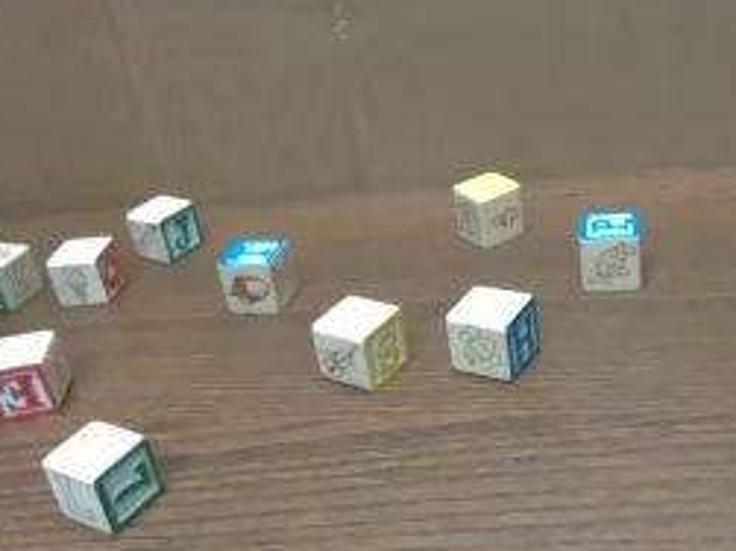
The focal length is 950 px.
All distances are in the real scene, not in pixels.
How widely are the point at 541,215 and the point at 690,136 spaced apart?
0.367ft

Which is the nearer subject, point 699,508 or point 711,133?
point 699,508

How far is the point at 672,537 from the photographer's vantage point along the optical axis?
32.4 centimetres

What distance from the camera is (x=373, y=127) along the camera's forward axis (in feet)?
2.07

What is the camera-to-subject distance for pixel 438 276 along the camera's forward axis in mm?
523

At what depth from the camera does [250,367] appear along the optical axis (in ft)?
1.56

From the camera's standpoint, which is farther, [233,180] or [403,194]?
[233,180]

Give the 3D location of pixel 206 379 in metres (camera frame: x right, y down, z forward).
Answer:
(-0.077, 0.051, 0.471)

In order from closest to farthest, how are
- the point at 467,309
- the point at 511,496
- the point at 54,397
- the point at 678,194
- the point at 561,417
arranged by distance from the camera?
the point at 511,496 < the point at 561,417 < the point at 467,309 < the point at 54,397 < the point at 678,194

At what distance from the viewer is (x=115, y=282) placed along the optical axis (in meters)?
0.57

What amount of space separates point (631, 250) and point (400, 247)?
0.15 m

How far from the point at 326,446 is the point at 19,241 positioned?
0.36 meters

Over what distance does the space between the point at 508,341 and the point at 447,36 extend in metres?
0.25

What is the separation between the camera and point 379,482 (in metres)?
0.38

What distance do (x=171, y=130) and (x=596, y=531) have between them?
17.39 inches

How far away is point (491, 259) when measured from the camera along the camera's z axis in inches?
20.86

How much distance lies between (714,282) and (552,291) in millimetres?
81

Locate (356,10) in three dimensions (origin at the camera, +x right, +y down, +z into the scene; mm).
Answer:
(-5, -163, 596)

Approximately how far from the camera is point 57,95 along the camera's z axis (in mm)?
675

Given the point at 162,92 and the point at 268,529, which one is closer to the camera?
the point at 268,529

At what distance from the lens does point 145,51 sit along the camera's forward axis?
0.64 meters

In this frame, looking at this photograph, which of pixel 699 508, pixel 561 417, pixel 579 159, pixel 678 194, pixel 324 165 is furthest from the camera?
pixel 324 165

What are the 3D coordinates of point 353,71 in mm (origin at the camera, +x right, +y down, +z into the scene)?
(-8, -130, 616)
